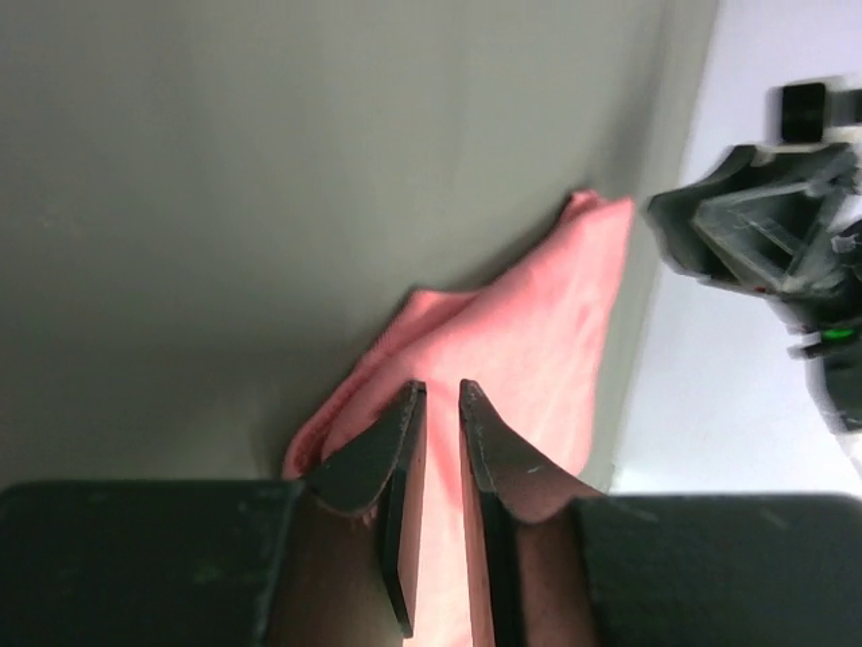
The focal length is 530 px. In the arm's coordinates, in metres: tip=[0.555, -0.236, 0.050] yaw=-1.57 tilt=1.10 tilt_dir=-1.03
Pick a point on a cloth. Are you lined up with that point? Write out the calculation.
Cloth: at (525, 336)
Spot straight below the gripper: (372, 371)
Error right in the image ≈ 0.077 m
Error up in the image ≈ -0.013 m (as if seen from straight overhead; perspective puts the point's pixel above the landing spot)
Image right, in the arm's axes = (cos(yaw), sin(yaw)) = (cos(-1.57), sin(-1.57)) = (0.001, -1.000)
Image up, in the arm's axes = (-sin(yaw), cos(yaw)) = (1.000, 0.001)
Move = error right × image right + error up × image up = 0.077 × (0.001, -1.000) + (-0.013) × (1.000, 0.001) = (-0.013, -0.077) m
Target = tip + move = (0.555, -0.236) + (-0.013, -0.077) = (0.542, -0.313) m
Distance to move = √((-0.013)² + (-0.077)²) = 0.078 m
Lined up (within 0.02 m)? 0.078 ≥ 0.02, so no
